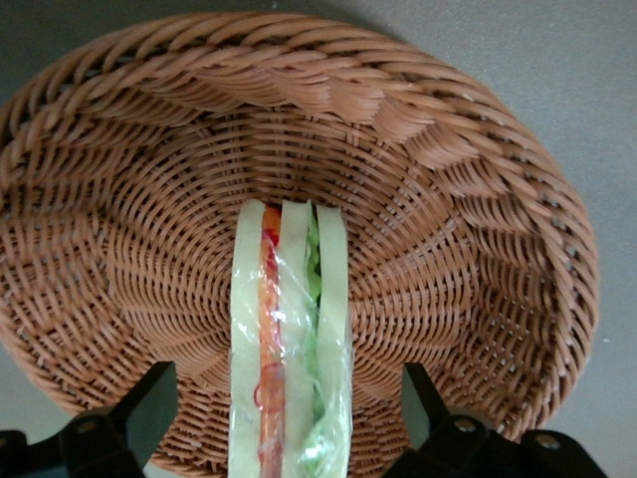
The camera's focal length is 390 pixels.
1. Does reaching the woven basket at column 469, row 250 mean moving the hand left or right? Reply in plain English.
The side of the gripper that the woven basket is on is the right.
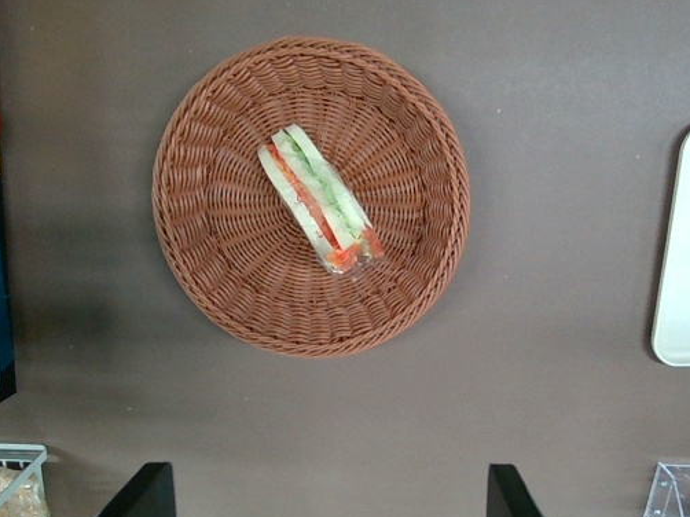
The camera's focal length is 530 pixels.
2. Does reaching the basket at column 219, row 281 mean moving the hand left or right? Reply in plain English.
The side of the gripper that the basket is on is the left.
